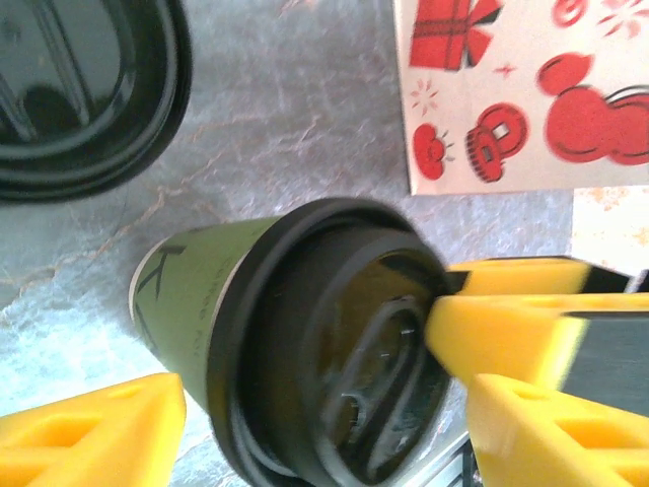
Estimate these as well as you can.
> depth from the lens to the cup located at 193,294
Around 118 millimeters.
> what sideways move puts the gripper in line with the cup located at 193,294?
39 millimeters left.
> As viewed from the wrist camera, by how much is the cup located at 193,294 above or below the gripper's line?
7 millimeters up.
